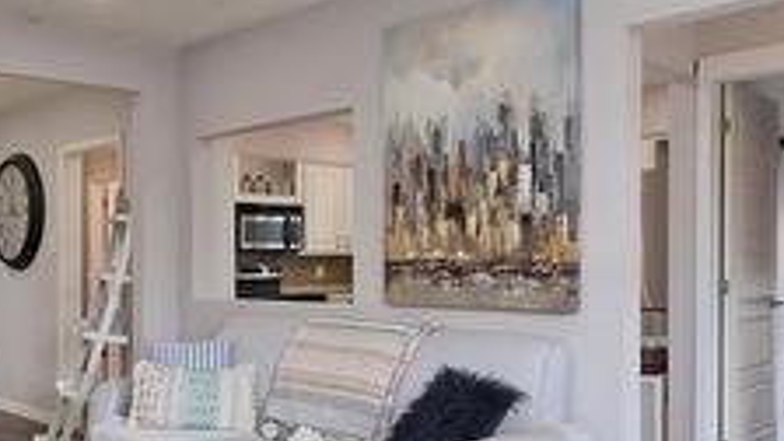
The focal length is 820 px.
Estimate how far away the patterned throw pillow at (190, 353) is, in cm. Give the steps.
Opposite edges: (147, 356), (234, 352)
Actual size ≈ 38.3 cm
Size in pixels = √((234 - 147)² + (356 - 352)²) = 87 px
Depth = focal length × actual size / size in pixels = 820 × 38.3 / 87 = 361.0 cm
